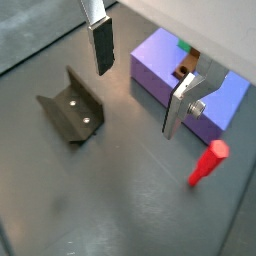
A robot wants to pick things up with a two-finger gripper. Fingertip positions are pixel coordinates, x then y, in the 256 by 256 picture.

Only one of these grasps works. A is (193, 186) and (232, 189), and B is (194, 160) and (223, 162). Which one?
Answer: B

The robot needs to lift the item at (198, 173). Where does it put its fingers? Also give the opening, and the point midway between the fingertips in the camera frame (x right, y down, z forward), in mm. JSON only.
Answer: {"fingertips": [[197, 147], [221, 176]], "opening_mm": 45, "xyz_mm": [127, 38, 235]}

